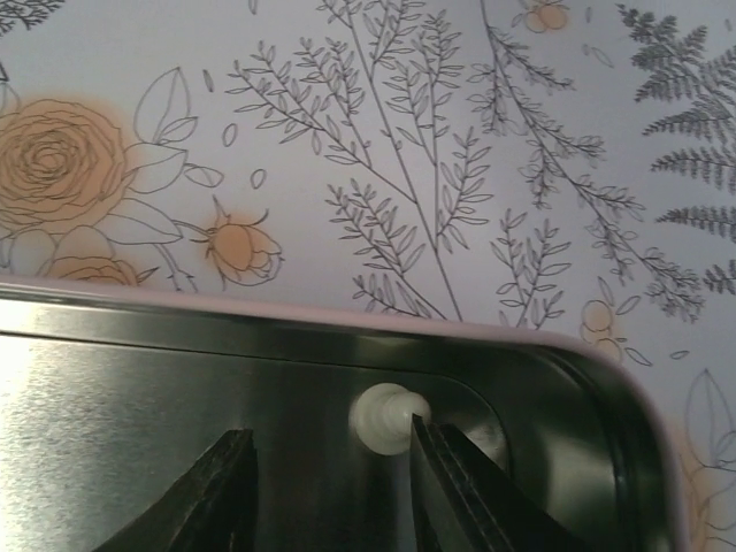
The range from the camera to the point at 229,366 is 11.5 cm.
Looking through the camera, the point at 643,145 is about 16.4 cm away.
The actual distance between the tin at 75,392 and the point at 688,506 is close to 15.3 cm.
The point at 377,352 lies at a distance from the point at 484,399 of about 2.9 cm.
